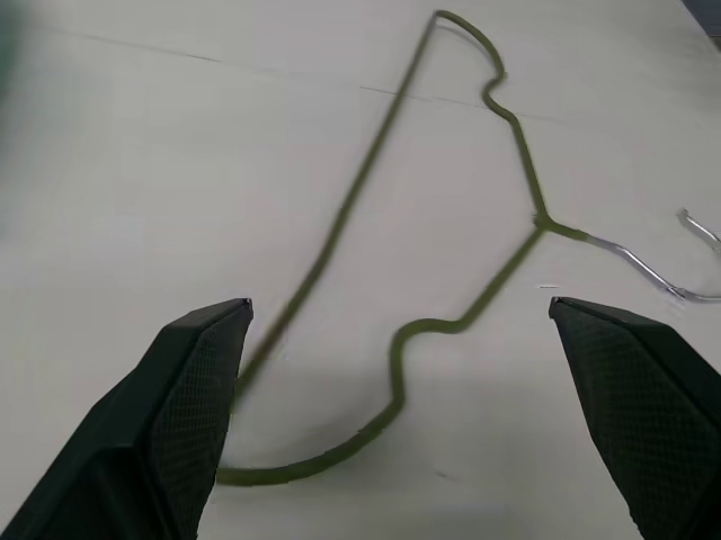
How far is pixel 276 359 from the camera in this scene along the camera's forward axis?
144 millimetres

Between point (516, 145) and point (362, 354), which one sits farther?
point (516, 145)

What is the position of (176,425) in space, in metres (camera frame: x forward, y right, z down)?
(0.064, -0.026, 0.023)

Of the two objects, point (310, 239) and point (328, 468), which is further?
point (310, 239)

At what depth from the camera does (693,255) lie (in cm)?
21.4

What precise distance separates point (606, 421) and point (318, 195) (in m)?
0.138

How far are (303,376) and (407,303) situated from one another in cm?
4.8

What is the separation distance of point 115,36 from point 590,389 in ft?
0.853

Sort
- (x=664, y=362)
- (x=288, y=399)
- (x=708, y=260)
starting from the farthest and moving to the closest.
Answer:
(x=708, y=260) > (x=288, y=399) > (x=664, y=362)

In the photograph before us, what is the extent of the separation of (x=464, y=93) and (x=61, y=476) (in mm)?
259

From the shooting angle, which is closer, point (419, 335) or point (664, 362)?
point (664, 362)

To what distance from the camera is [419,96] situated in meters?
0.245

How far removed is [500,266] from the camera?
186 millimetres

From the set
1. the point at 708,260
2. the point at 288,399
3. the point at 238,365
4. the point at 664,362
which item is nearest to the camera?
the point at 664,362

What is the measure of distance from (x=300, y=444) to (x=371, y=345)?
0.041 meters

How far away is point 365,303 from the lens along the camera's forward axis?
16.2cm

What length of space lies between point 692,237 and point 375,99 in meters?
0.178

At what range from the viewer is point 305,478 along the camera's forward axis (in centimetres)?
12.2

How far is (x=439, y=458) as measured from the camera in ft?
0.430

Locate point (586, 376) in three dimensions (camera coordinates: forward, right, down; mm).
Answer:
(89, 47, 22)

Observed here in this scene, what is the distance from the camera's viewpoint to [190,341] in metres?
0.073

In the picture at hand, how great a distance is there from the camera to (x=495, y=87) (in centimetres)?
26.6

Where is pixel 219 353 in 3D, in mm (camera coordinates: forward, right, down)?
(83, -26, 16)
